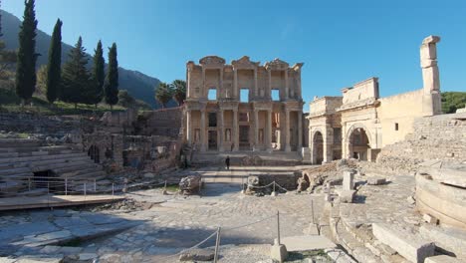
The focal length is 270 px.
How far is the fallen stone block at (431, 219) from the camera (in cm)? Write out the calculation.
Edges: (422, 216), (438, 222)
True size ≈ 37.9 cm
Size in the image = √((438 - 422)² + (222 - 216)²) = 17 px
Distance from the camera = focal length · true size / size in the image = 270 · 37.9 / 17 = 601.9 cm
